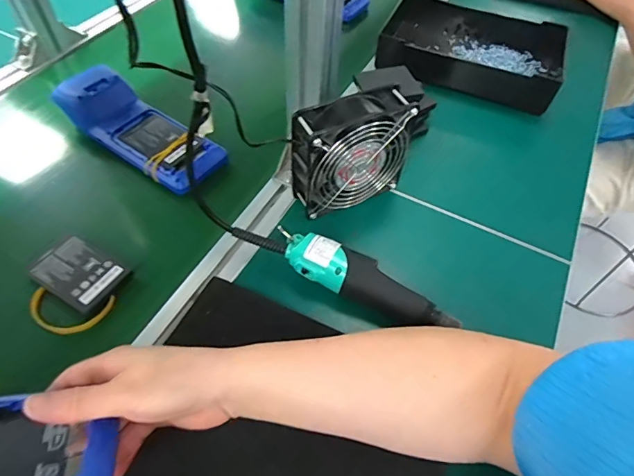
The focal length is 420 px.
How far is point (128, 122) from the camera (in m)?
0.489
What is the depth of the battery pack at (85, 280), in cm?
41.3
